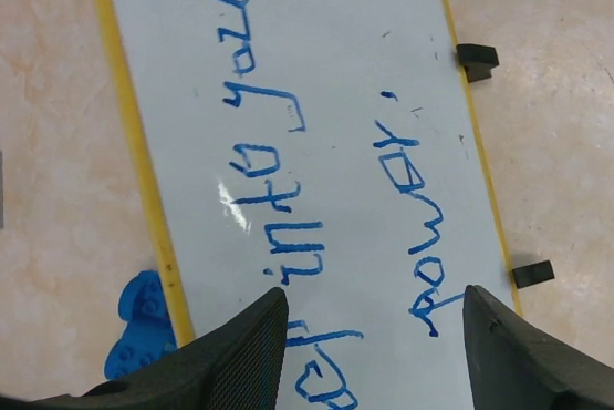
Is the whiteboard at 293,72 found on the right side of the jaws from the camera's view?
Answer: no
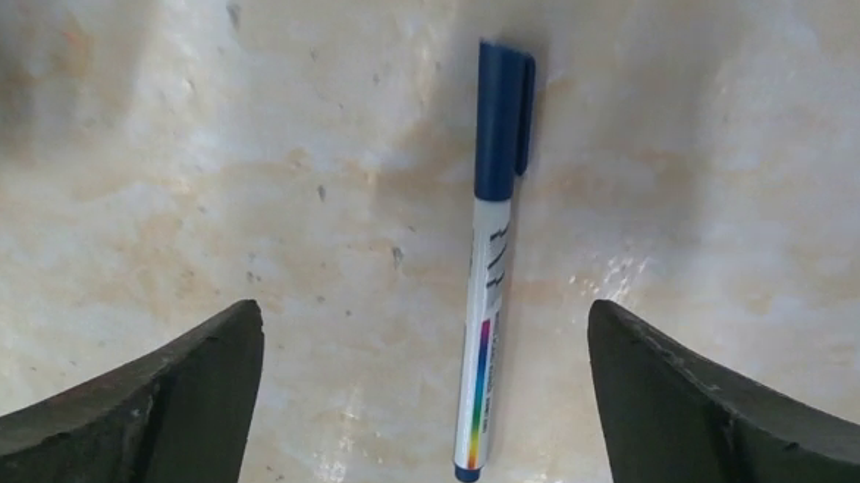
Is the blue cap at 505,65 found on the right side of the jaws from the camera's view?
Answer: yes
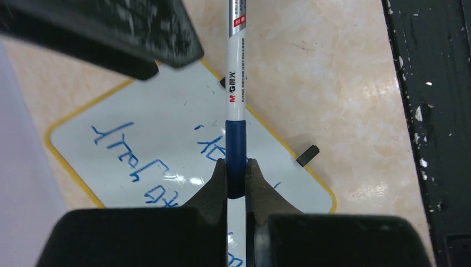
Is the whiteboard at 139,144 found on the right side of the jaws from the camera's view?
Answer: no
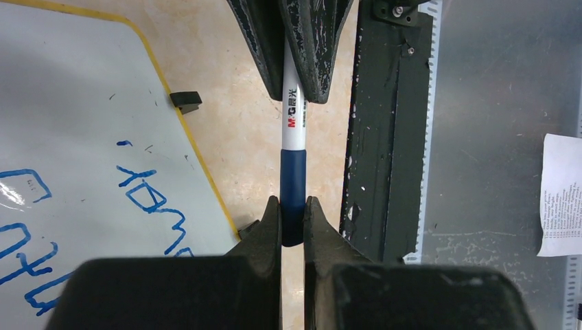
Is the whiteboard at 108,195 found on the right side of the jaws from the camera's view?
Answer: no
